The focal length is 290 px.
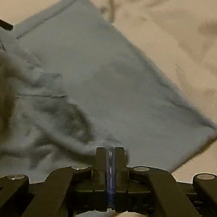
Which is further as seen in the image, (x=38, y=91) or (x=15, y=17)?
(x=15, y=17)

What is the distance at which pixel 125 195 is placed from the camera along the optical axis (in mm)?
96

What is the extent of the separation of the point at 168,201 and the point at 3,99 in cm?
25.0

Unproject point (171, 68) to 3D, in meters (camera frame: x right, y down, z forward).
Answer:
(0.062, -0.040, 0.284)

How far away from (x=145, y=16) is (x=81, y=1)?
85 mm

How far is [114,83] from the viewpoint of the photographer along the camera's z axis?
273 millimetres

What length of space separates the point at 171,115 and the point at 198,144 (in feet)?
0.113

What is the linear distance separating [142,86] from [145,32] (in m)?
0.086

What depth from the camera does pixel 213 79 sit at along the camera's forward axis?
269 millimetres

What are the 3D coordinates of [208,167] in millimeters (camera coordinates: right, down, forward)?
(79, 48, 220)

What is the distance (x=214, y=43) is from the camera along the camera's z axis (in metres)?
0.288

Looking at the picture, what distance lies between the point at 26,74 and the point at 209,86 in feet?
0.610

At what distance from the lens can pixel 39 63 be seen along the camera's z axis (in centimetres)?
31.4

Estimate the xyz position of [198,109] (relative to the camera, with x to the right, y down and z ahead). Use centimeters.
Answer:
(7.7, 0.1, 24.5)

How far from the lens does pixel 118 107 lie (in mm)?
261

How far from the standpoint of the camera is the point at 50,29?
0.336 meters

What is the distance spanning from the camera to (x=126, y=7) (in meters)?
0.357

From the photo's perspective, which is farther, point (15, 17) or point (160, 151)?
point (15, 17)

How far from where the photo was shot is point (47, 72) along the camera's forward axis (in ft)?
0.988

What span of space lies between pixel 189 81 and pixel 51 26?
17.6 centimetres
